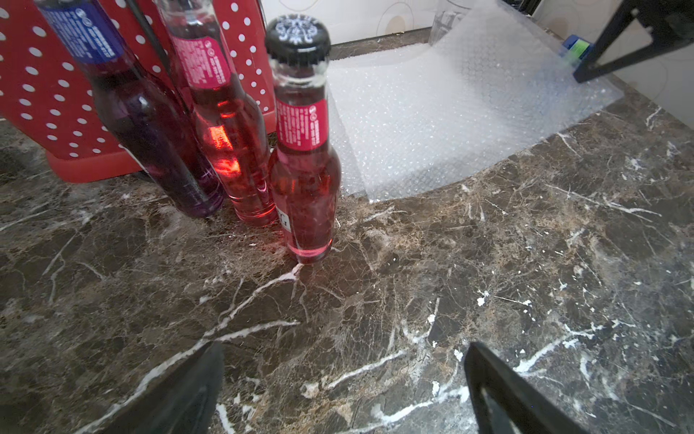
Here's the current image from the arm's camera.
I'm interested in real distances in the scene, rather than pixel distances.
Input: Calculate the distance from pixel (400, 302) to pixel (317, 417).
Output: Somewhere around 12.7 cm.
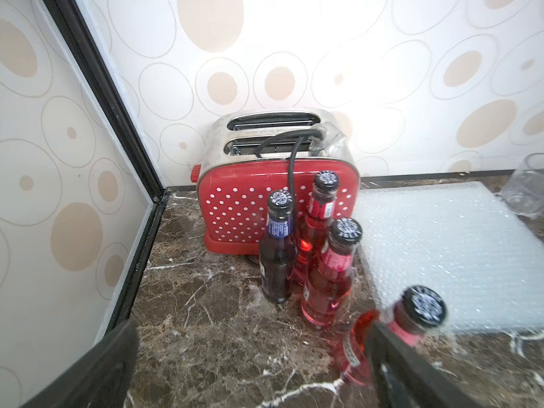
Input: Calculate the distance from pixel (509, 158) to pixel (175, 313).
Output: Somewhere around 81.5 cm.
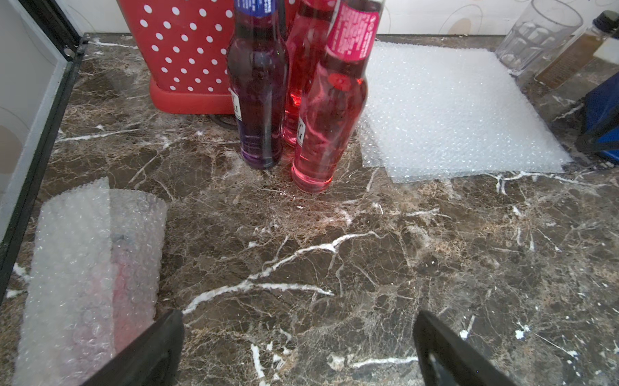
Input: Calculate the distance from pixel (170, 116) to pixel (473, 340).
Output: Somewhere around 43.9 cm.
